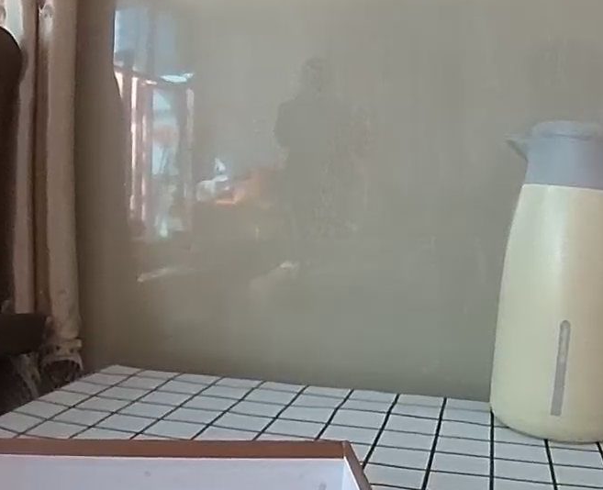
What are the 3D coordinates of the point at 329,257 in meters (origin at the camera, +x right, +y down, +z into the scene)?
(0.030, 0.013, 0.726)

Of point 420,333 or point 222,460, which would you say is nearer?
point 222,460

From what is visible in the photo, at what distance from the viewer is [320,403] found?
635 mm

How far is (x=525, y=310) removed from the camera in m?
0.553

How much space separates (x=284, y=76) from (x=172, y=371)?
0.356m

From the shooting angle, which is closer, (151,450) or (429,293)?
(151,450)

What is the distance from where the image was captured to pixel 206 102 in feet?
2.492

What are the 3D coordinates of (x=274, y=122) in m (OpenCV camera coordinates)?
(-0.029, -0.134, 0.738)

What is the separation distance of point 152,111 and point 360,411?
417 millimetres

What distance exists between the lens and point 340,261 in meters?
0.723

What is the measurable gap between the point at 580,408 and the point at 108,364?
0.543 meters

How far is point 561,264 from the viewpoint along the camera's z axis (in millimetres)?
535

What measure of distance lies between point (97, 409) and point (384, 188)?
0.359 meters

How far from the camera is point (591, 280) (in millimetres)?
527

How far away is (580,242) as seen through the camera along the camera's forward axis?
53.0 centimetres

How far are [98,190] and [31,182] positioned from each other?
0.269 ft

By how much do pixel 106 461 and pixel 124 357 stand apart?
0.424 metres

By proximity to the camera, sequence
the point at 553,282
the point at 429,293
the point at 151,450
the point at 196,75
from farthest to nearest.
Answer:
1. the point at 196,75
2. the point at 429,293
3. the point at 553,282
4. the point at 151,450

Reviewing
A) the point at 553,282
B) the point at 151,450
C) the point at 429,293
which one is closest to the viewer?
the point at 151,450

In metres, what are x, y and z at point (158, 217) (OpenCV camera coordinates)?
(-0.163, -0.035, 0.779)

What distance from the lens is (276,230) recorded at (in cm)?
74.1

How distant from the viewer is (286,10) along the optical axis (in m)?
0.732

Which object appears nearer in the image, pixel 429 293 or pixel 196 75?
pixel 429 293
